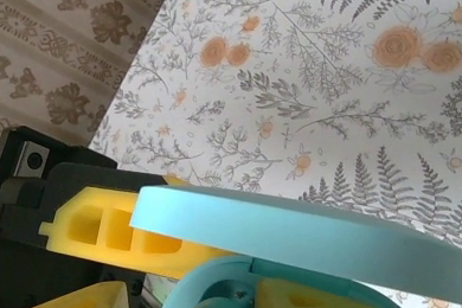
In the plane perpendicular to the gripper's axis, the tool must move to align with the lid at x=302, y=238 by 1 inch right and 1 inch up.
